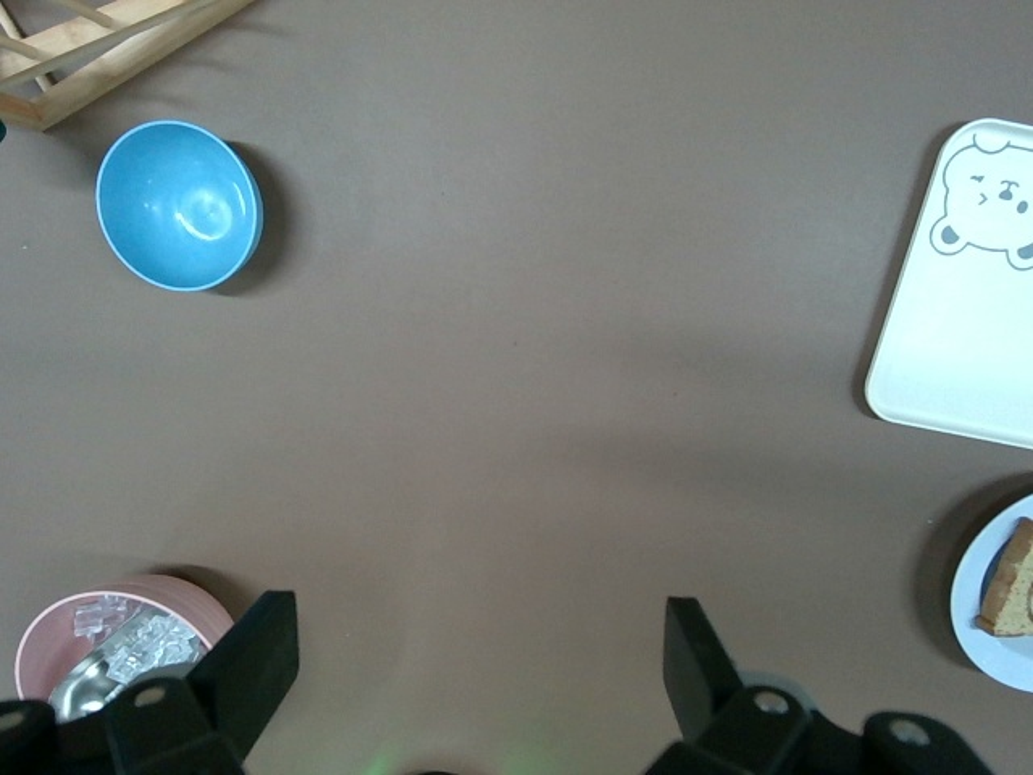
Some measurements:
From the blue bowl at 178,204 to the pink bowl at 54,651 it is 44.2 cm.
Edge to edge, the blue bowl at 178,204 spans 13.5 cm.
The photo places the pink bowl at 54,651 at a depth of 59.6 cm.
